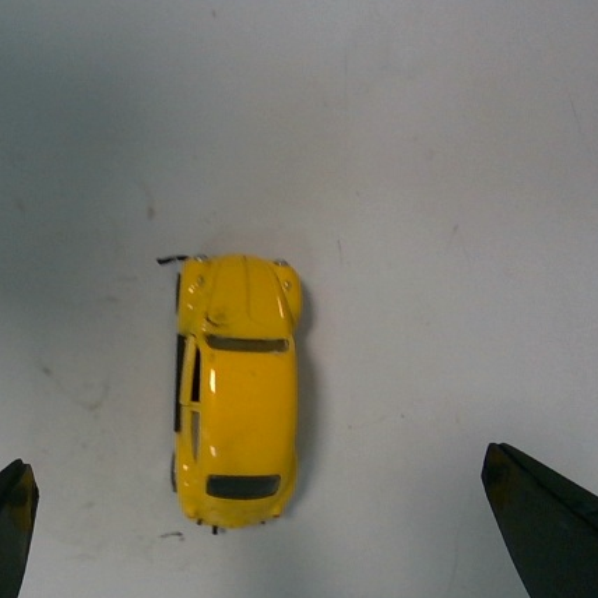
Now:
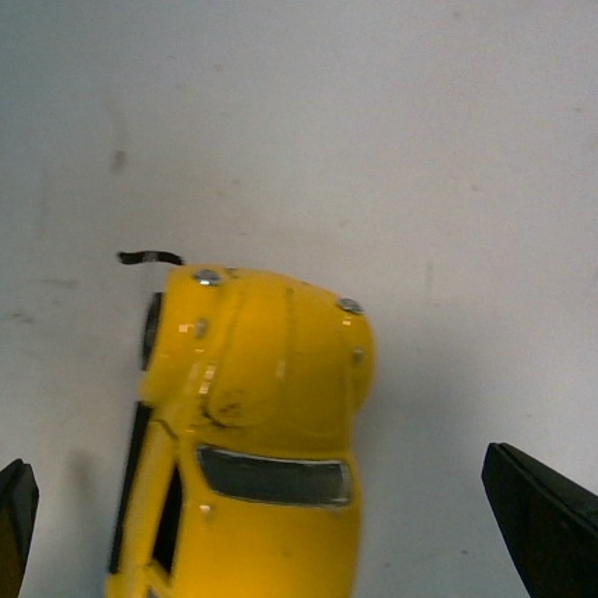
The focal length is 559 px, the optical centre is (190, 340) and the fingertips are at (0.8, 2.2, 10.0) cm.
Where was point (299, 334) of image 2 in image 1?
[251, 277]
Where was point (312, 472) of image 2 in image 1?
[267, 342]
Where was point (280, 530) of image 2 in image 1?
[248, 363]
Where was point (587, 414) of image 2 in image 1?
[469, 318]
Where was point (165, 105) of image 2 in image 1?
[170, 181]
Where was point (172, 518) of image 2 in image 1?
[197, 373]
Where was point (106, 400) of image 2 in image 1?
[161, 336]
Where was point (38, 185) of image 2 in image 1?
[111, 231]
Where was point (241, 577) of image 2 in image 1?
[229, 382]
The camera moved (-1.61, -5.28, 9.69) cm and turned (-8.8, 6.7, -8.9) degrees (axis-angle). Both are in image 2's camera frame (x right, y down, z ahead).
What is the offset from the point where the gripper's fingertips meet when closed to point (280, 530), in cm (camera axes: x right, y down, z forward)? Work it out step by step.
In image 1: (248, 363)
Lens distortion: small
Without the rotation = (248, 363) rotated by (8.8, -6.7, 8.9) degrees = (185, 281)
Disparity in y = 281 - 530 = -249 px
Pixels from centre = 281 - 340 = -59 px
Depth = (focal length × move down - pixels from centre × move ahead) / disparity = (559 × (-5.28) - (-59) × 9.69) / (-249) = (-2951.52 - (-571.71)) / (-249) = -2379.81 / (-249) = 9.6 cm
Right of the camera = (x - centre x) × depth / focal length = (280 - 190) × 9.6 / 559 = 1.5 cm
Down from the camera = (y - centre y) × depth / focal length = (530 - 340) × 9.6 / 559 = 3.3 cm
From the fingertips = (right, down, depth) - fingertips = (1.5, 3.3, 9.6) - (0.8, 2.2, 10.0) = (0.7, 1.1, -0.4) cm
Is that point where the fingertips would close? yes
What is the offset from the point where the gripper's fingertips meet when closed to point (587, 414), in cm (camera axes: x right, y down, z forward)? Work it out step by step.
In image 1: (469, 318)
Lens distortion: small
Without the rotation = (469, 318) rotated by (8.8, -6.7, 8.9) degrees = (401, 272)
Disparity in x = 401 - 587 = -186 px
Pixels from centre = 401 - 190 = 211 px
Depth = (focal length × move right - pixels from centre × move ahead) / disparity = (559 × (-1.61) - 211 × 9.69) / (-186) = (-899.99 - 2044.59) / (-186) = -2944.58 / (-186) = 15.8 cm
Right of the camera ≈ 11.4 cm
Down from the camera ≈ 2.1 cm
From the fingertips = (right, down, depth) - fingertips = (11.4, 2.1, 15.8) - (0.8, 2.2, 10.0) = (10.6, -0.1, 5.8) cm
Is that point where the fingertips would close? no
